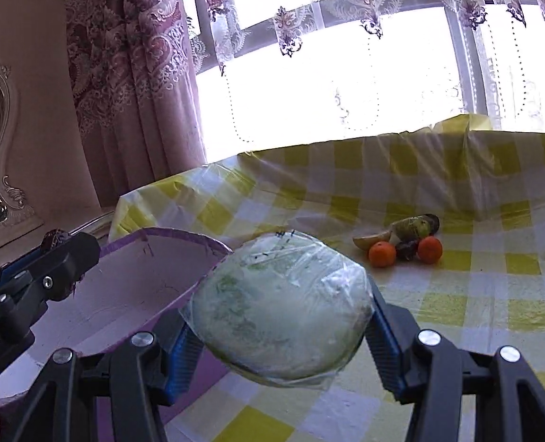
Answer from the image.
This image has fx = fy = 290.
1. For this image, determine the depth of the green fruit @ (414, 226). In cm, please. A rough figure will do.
Somewhere near 41cm.
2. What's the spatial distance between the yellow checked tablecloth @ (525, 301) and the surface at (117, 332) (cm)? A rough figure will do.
Around 57cm, point to point.
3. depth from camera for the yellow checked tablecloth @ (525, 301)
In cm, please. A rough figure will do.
24cm.
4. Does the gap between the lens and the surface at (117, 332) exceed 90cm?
no
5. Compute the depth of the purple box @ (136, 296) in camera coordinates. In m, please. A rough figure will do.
It's 0.45m away.
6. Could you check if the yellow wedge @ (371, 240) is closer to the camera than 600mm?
yes
